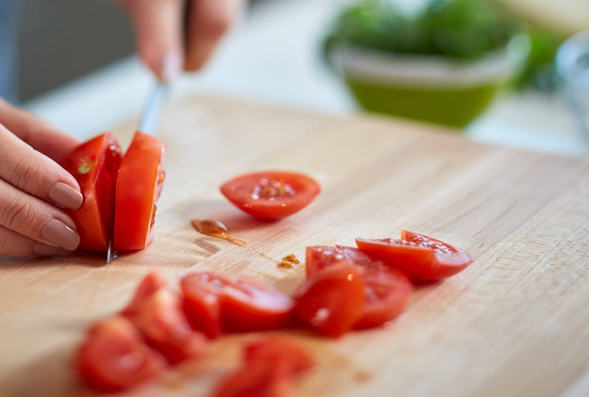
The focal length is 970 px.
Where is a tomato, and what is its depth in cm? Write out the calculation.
Pixel: (419, 256)
Edge pixels: (356, 243), (468, 265)
Apparent size = sqrt((468 - 356)^2 + (265 - 243)^2) = 114 px
Physical size ≈ 5.1 cm
Distance from the camera = focal length * physical size / apparent size = 970 * 5.1 / 114 = 43.4 cm
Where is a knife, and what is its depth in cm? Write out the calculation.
Pixel: (145, 129)
Edge pixels: (106, 263), (159, 81)
Apparent size = sqrt((159 - 106)^2 + (263 - 81)^2) = 190 px
Physical size ≈ 11.1 cm
Distance from the camera = focal length * physical size / apparent size = 970 * 11.1 / 190 = 56.7 cm
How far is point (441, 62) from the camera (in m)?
0.65
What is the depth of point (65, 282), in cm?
44.1
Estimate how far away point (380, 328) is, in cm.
41.3
